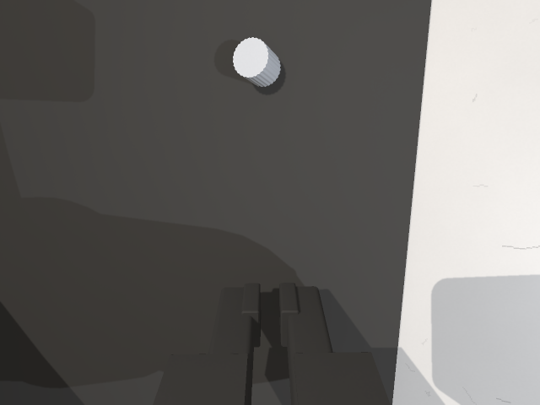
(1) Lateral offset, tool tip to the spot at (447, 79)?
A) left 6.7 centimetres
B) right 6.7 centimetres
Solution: B
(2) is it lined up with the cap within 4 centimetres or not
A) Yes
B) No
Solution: B
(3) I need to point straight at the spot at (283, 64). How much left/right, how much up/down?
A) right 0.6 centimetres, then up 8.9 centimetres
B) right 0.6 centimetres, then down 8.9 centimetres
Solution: A
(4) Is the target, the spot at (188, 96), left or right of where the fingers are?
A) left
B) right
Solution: A
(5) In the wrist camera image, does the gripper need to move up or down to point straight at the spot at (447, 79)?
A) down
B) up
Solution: B
